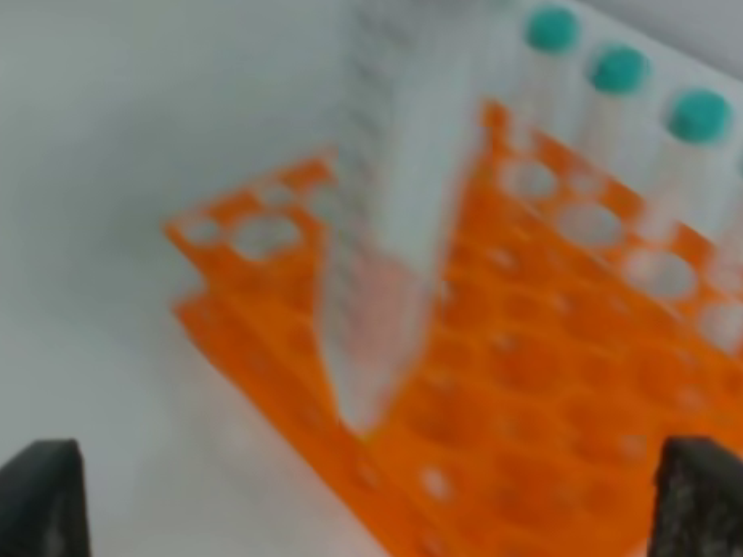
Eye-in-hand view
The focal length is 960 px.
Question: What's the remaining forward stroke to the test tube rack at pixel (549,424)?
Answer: Approximately 18.3 cm.

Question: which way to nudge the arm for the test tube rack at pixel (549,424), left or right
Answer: Confirmed: right.

